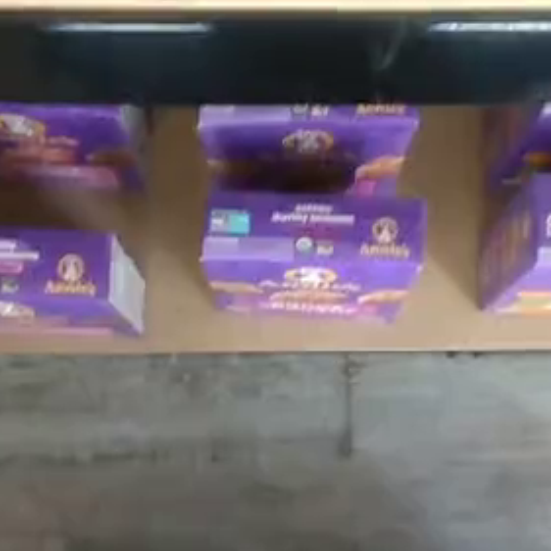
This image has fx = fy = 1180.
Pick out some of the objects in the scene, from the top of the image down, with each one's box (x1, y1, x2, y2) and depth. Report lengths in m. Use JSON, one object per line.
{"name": "purple snack box", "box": [198, 104, 420, 196], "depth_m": 0.776}
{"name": "purple snack box", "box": [202, 192, 426, 322], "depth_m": 0.733}

